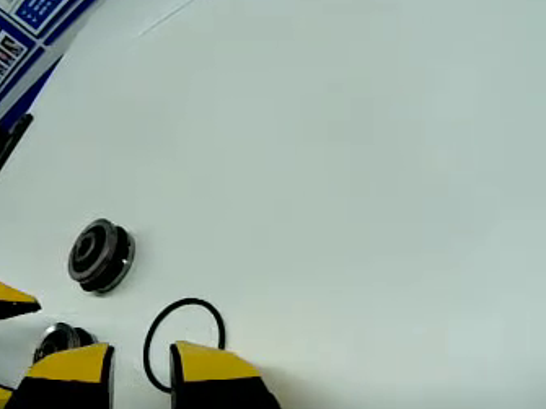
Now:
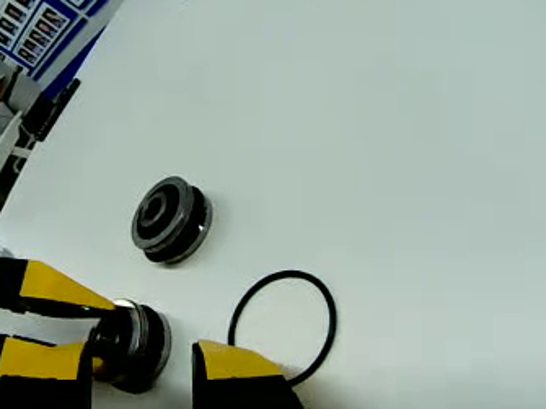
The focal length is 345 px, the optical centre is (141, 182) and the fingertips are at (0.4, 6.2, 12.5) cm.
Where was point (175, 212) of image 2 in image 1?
[101, 249]
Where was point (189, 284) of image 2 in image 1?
[115, 309]
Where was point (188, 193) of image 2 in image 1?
[112, 232]
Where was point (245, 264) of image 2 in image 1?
[157, 293]
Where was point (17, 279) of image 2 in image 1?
out of view
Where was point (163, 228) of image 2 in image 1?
[92, 263]
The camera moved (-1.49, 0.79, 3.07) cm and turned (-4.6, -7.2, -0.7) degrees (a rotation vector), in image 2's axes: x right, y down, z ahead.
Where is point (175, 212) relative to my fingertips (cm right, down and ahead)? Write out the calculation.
In image 1: (101, 249)
Lens distortion: small
Without the rotation = (101, 249) rotated by (4.6, 7.2, 0.7) degrees = (144, 220)
Parallax in x = 144 - 175 = -31 px
Pixels from centre = 144 - 141 = 3 px
Depth = (focal length * move right - pixels from centre * move ahead) / parallax = (345 * (-1.49) - 3 * 3.07) / (-31) = (-514.05 - 9.21) / (-31) = -523.26 / (-31) = 16.9 cm
Right of the camera = (x - centre x) * depth / focal length = (175 - 141) * 16.9 / 345 = 1.7 cm
Down from the camera = (y - centre y) * depth / focal length = (212 - 182) * 16.9 / 345 = 1.5 cm
From the fingertips = (right, down, depth) - fingertips = (1.7, 1.5, 16.9) - (0.4, 6.2, 12.5) = (1.3, -4.7, 4.4) cm
Between the fingers? no
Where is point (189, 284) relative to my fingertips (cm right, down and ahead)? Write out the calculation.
In image 1: (115, 309)
Lens distortion: too large to triangulate
Depth: about 15.6 cm
Right of the camera: about 2.3 cm
Down from the camera: about 4.8 cm
From the fingertips = (right, down, depth) - fingertips = (2.3, 4.8, 15.6) - (0.4, 6.2, 12.5) = (1.9, -1.4, 3.1) cm
Between the fingers? no
